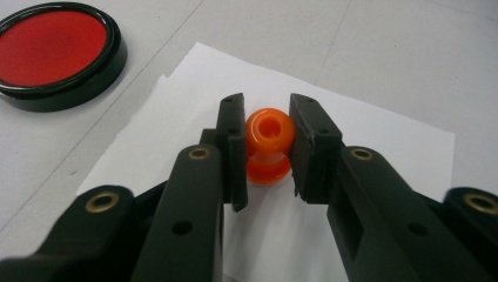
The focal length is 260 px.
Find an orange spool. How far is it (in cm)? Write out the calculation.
Pixel: (268, 125)
Endpoints: (270, 108), (270, 183)
Size in the image = 183 - 108 = 75 px
Physical size ≈ 3.1 cm
Depth = focal length × physical size / size in the image = 260 × 3.1 / 75 = 10.7 cm
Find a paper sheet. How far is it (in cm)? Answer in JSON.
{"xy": [278, 248], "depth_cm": 10.1}
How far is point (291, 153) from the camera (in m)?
0.10
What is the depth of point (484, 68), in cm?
15.4
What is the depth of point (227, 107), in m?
0.10
